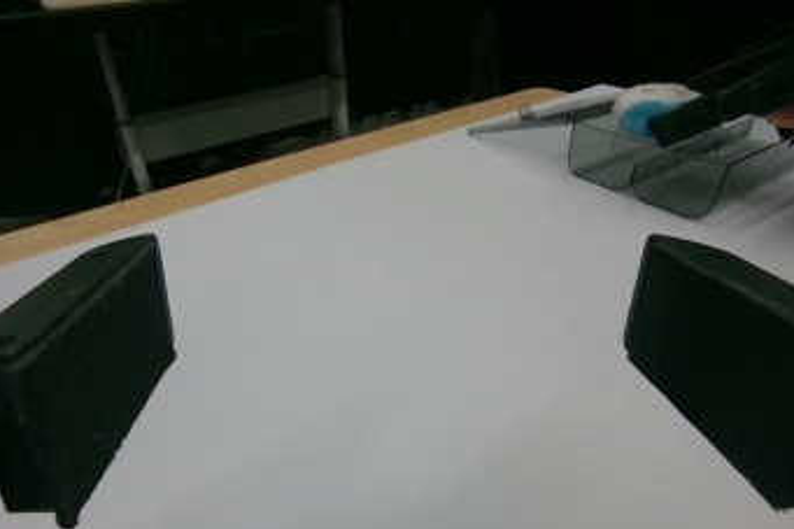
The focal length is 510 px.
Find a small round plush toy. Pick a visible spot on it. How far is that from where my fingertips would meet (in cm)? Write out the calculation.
Where the fingertips would meet: pixel (409, 308), depth ≈ 11.2 cm
Small round plush toy: pixel (648, 99), depth ≈ 37.3 cm
Forward = object depth − fingertip depth = 37.3 − 11.2 = 26.1 cm
Right of the fingertips ≈ 20.4 cm
Down from the fingertips ≈ -14.1 cm
Straight-line distance = √(forward² + right² + down²) = √(26.1² + 20.4² + (-14.1)²) = 36.0 cm
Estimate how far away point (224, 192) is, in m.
0.461
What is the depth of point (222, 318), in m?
0.291
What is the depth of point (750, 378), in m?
0.073
